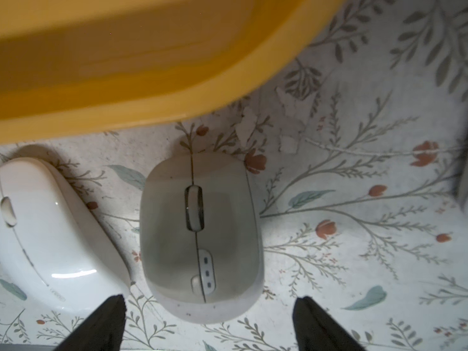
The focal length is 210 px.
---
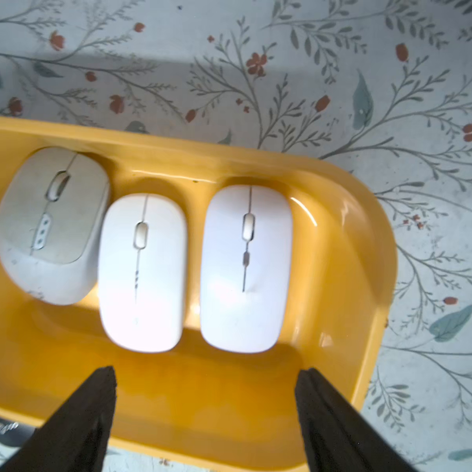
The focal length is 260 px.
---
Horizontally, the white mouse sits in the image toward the left.
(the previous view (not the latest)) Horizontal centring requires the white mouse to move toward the right.
